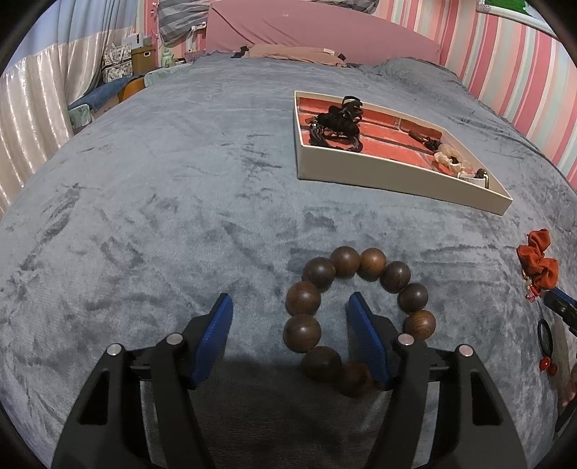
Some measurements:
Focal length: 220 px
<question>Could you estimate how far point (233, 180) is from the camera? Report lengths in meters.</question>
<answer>Approx. 0.190m</answer>
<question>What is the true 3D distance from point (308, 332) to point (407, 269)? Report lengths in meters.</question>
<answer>Approx. 0.079m</answer>
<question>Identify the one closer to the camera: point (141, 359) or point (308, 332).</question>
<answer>Point (141, 359)</answer>
